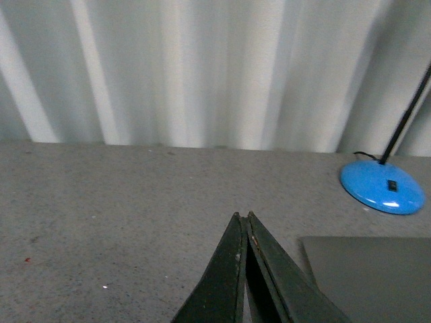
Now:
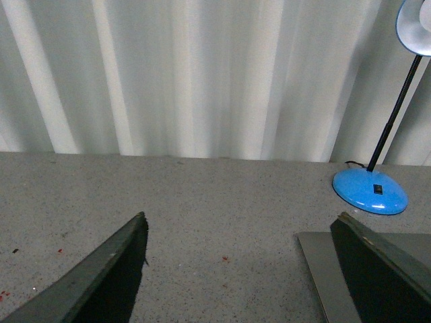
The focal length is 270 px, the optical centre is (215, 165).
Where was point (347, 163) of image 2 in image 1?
[355, 154]
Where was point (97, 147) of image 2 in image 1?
[80, 135]
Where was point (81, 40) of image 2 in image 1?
[53, 10]
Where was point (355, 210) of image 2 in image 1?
[366, 209]
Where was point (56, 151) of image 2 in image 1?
[32, 140]
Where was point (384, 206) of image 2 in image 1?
[397, 205]
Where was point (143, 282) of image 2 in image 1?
[123, 298]
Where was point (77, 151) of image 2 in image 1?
[56, 139]
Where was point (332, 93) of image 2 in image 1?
[343, 75]
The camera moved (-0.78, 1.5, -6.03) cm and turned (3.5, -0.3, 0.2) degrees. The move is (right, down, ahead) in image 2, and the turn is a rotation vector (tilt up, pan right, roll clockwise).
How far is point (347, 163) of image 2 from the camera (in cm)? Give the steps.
Same point in image 1: (355, 154)
Lens distortion: small
Corrected for the turn = (355, 154) rotated by (-3.5, 0.3, -0.2) degrees = (357, 170)
Shift in x = 357 - 347 = 10 px
Pixels from centre = 357 - 215 = 142 px
Depth = (focal length * move right - pixels from centre * move ahead) / shift = (270 * (-0.78) - 142 * (-6.03)) / 10 = (-210.6 - (-856.26)) / 10 = 645.66 / 10 = 64.6 cm
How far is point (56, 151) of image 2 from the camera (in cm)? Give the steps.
Same point in image 1: (32, 140)
Lens distortion: small
Corrected for the turn = (32, 140) rotated by (-3.5, 0.3, -0.2) degrees = (35, 157)
Shift in x = 35 - 56 = -21 px
Pixels from centre = 35 - 215 = -180 px
Depth = (focal length * move right - pixels from centre * move ahead) / shift = (270 * (-0.78) - (-180) * (-6.03)) / (-21) = (-210.6 - 1085.4) / (-21) = -1296 / (-21) = 61.7 cm
